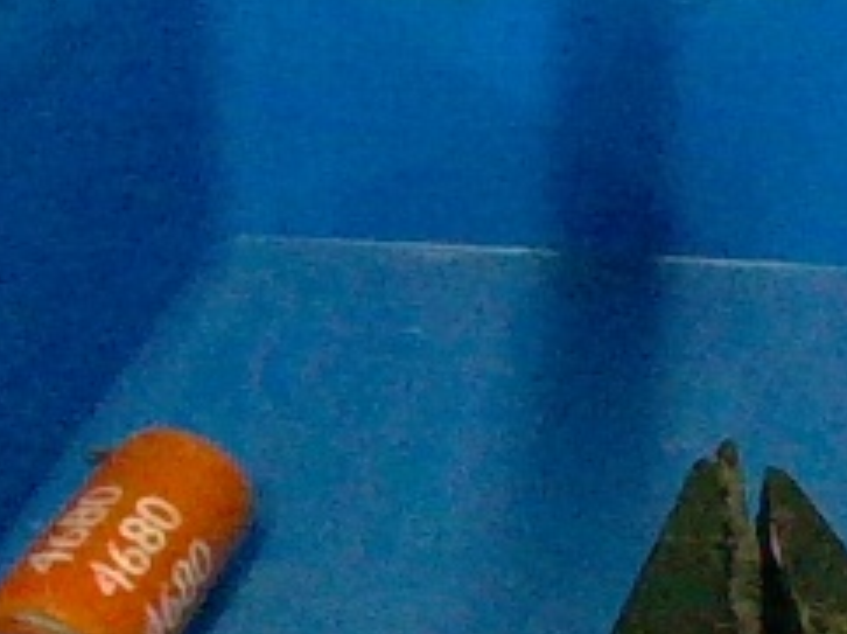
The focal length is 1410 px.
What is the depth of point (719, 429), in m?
0.478
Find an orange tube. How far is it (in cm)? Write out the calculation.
Location: (113, 541)
Edge pixels: (60, 512), (188, 621)
Apparent span = √((188 - 60)² + (621 - 512)²) = 168 px
Real span ≈ 4.3 cm
Distance from the camera = focal length × real span / apparent span = 1410 × 4.3 / 168 = 36.1 cm
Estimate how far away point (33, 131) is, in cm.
41.3
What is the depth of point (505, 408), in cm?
48.7
